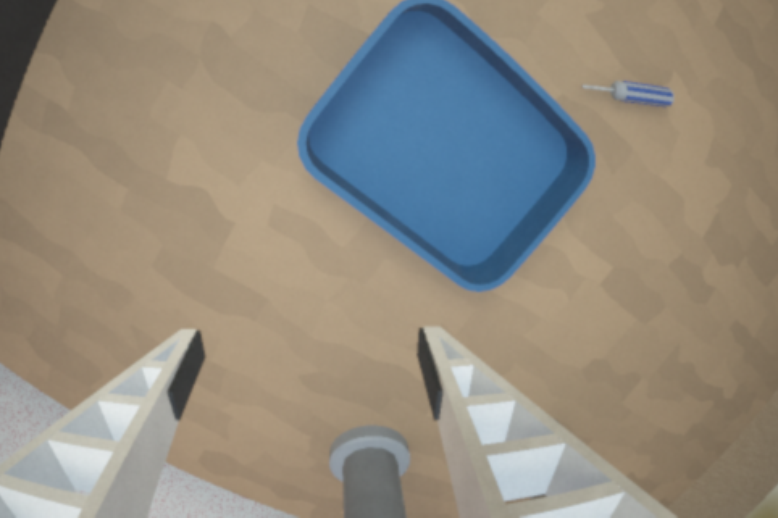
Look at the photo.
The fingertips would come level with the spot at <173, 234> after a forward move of 25 cm.
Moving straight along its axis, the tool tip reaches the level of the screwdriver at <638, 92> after 23 cm.
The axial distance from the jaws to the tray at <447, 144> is 24 cm.
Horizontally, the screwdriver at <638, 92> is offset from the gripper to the right.
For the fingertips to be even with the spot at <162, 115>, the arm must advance 25 cm.
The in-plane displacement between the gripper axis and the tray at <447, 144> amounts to 10 cm right and 2 cm up.
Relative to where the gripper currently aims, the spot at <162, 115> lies 14 cm left and 5 cm up.
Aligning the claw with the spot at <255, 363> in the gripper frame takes 7 cm left and 19 cm down.
